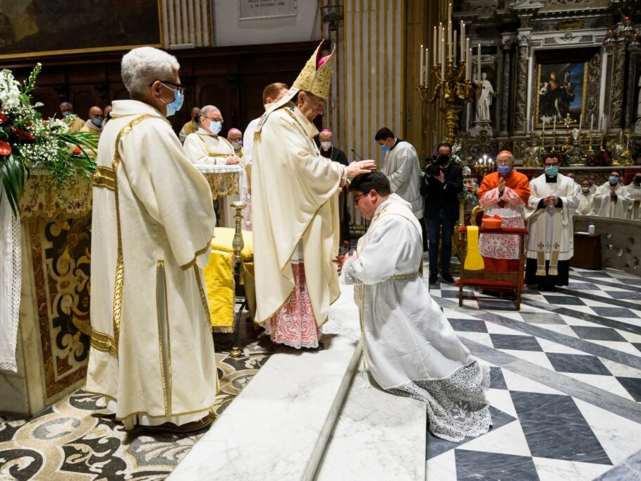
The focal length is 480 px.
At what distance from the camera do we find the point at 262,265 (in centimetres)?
315

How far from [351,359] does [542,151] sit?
445 inches

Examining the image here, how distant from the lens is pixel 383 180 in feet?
9.95

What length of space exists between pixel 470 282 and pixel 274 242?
10.0 ft

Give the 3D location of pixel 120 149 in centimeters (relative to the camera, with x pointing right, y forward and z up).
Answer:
(-87, 211, 40)

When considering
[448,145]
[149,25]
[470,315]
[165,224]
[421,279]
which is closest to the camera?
[165,224]

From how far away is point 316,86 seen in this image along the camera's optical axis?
310 cm

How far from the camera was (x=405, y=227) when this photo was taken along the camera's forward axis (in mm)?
2850

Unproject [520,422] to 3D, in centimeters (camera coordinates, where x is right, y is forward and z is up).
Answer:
(128, 305, -116)

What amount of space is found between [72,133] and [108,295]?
93 centimetres

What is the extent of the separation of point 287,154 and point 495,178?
3.74 meters

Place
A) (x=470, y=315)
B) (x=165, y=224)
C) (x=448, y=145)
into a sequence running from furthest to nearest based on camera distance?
(x=448, y=145)
(x=470, y=315)
(x=165, y=224)

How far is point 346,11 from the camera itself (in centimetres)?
875

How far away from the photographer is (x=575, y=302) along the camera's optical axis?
18.7ft

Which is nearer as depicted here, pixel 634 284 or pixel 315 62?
pixel 315 62

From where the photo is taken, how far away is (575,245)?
25.6ft

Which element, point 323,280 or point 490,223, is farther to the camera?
point 490,223

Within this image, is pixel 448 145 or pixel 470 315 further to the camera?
pixel 448 145

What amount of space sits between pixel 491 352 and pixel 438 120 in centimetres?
640

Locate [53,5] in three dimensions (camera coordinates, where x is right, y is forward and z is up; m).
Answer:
(-5.58, 10.18, 4.91)

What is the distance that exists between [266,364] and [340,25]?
7607 millimetres

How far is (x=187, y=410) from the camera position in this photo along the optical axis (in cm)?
223

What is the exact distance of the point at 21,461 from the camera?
7.02 feet
